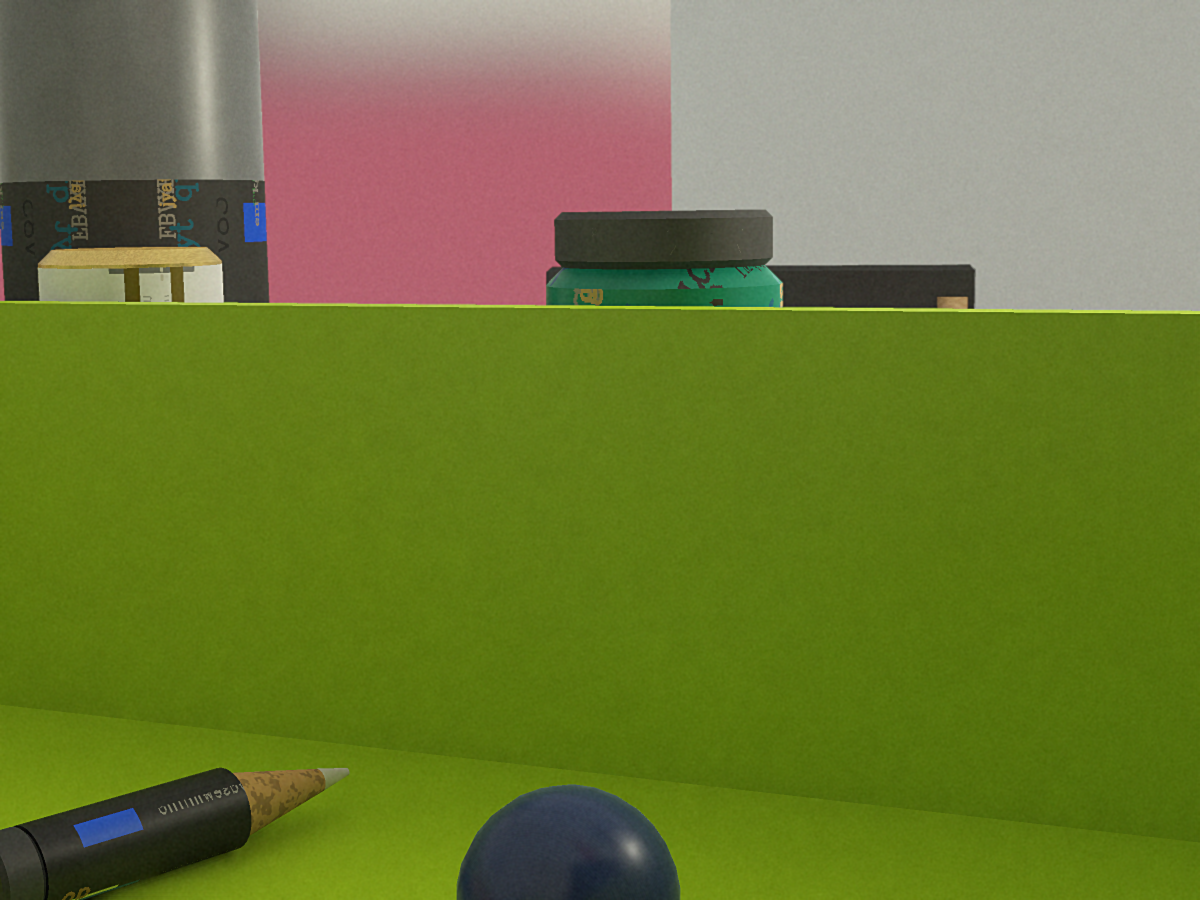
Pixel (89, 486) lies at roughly 48.5 cm from the camera.
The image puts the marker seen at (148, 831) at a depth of 36.4 cm.
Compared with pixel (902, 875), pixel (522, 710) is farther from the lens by 7.5 cm.
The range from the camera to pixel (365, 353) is 44.7 cm.
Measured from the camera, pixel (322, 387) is 45.3 cm away.
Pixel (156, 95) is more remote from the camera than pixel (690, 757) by 12.3 cm.
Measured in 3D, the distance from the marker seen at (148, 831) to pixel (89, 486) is 14.8 cm.
